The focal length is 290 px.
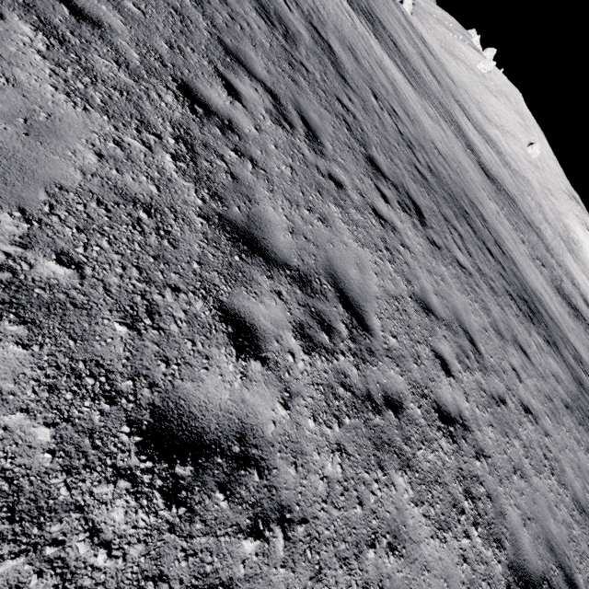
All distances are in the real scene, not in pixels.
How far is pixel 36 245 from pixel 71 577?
193cm

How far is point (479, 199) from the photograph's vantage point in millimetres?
17828

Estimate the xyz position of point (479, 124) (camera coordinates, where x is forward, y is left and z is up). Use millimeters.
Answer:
(53062, -33413, 30594)

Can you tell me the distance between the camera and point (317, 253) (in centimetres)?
425

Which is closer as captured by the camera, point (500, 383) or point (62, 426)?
point (62, 426)

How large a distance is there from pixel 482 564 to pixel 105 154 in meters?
6.13

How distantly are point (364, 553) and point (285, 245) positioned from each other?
3.27 metres

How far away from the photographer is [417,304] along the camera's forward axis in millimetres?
5676

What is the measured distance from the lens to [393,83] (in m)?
16.0

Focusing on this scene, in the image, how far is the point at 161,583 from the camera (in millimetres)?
1674

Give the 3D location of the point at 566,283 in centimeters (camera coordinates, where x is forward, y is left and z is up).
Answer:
(3234, -2987, 116)

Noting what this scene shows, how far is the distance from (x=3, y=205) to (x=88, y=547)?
2.15m

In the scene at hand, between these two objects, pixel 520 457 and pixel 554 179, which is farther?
pixel 554 179

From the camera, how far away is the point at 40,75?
101 inches

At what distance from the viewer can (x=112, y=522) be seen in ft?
5.42

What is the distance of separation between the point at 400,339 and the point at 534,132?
98.6 m

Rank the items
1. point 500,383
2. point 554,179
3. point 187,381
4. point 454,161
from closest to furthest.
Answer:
point 187,381 → point 500,383 → point 454,161 → point 554,179

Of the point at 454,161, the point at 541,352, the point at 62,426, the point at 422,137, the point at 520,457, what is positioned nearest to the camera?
the point at 62,426

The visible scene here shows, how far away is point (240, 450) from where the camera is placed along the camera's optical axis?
2.30 metres

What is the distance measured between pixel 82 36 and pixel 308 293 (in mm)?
3656

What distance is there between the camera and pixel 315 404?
118 inches

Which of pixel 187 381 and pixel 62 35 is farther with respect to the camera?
pixel 62 35

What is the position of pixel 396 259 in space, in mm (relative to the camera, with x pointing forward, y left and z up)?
(5953, -2056, 698)
